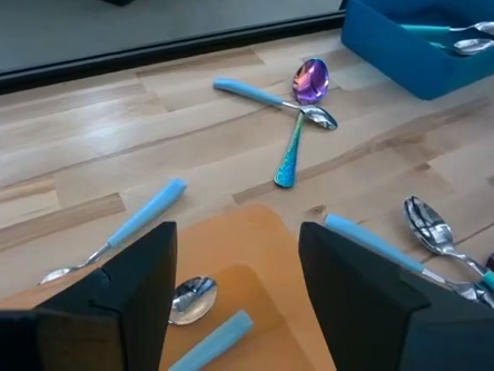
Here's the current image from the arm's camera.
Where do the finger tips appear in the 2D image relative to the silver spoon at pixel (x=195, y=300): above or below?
above
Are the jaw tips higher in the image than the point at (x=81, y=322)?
yes
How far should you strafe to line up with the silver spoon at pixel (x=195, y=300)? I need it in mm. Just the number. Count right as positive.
-19
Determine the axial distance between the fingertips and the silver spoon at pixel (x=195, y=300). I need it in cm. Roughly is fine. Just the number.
12
